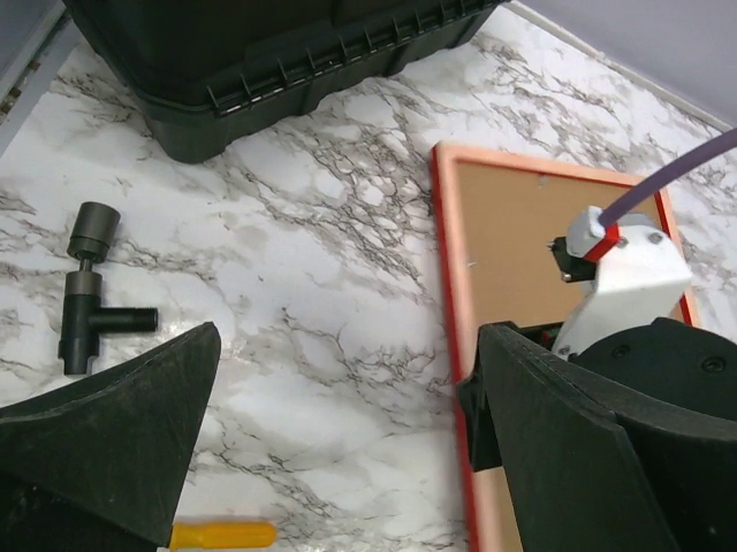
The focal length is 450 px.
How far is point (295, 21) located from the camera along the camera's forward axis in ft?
0.98

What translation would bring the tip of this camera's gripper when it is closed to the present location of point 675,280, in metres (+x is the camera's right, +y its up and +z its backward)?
(0.144, 0.019, -0.053)

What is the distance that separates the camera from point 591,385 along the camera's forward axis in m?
0.09

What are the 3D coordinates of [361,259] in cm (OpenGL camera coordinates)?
(-1.0, 2.1, -42.7)

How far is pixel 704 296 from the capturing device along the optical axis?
0.57 metres

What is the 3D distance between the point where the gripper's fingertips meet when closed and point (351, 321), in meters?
0.26

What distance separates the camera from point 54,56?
1.269ft

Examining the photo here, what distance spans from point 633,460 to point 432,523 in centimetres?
36.6

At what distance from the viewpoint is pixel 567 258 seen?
0.23 m

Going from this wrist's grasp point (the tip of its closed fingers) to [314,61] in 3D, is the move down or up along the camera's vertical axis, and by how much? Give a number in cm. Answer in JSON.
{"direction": "up", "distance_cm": 18.2}

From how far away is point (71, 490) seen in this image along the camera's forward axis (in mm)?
79

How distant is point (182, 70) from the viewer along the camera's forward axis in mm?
275

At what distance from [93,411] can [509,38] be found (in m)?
0.64

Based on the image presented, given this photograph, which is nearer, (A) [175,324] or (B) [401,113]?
(A) [175,324]

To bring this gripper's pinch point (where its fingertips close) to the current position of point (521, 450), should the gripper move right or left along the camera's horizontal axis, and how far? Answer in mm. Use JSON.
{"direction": "right", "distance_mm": 45}

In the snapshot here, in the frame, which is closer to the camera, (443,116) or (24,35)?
(24,35)

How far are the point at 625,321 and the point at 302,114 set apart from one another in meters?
0.34

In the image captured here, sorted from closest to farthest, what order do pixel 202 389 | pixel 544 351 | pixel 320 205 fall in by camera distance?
pixel 544 351 → pixel 202 389 → pixel 320 205

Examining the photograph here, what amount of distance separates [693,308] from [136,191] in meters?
0.62

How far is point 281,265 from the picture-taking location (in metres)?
0.40

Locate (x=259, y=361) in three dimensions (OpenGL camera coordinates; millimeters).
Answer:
(-93, -66, -373)

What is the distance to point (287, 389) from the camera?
375 mm

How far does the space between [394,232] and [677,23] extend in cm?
49.5

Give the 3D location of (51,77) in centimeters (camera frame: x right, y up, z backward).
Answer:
(-27.2, 17.3, -37.8)

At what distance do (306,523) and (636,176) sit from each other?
55.7 centimetres

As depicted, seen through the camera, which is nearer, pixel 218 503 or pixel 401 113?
pixel 218 503

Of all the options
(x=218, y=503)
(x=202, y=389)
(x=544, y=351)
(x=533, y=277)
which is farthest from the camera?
(x=533, y=277)
